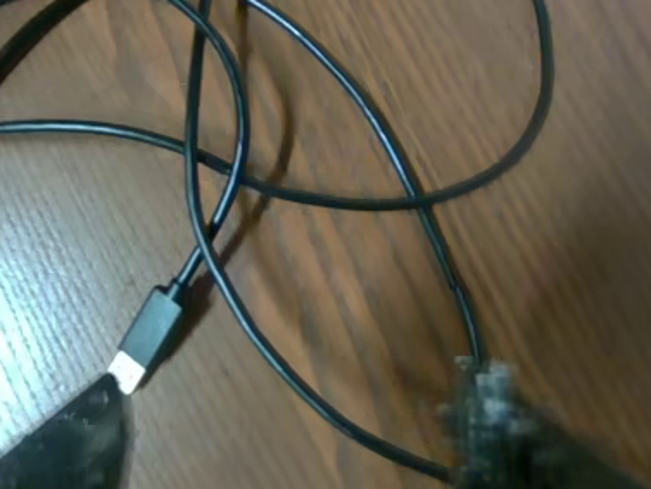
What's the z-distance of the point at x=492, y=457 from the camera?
The distance from the camera to the point at x=492, y=457 is 80 mm.
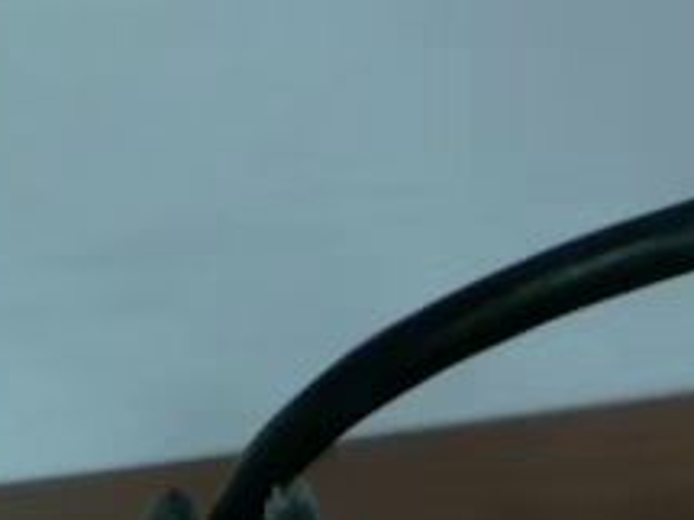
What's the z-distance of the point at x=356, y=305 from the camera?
The distance from the camera to the point at x=356, y=305 is 552 mm.
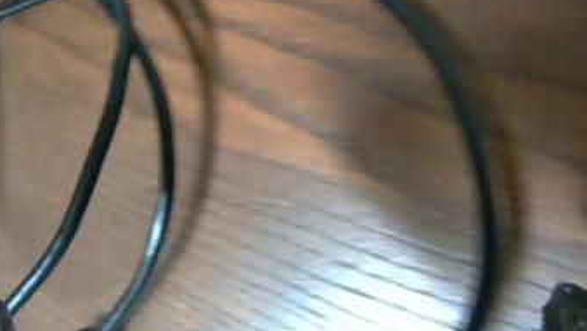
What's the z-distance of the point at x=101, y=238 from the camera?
The distance from the camera to the point at x=101, y=238 is 191 mm.
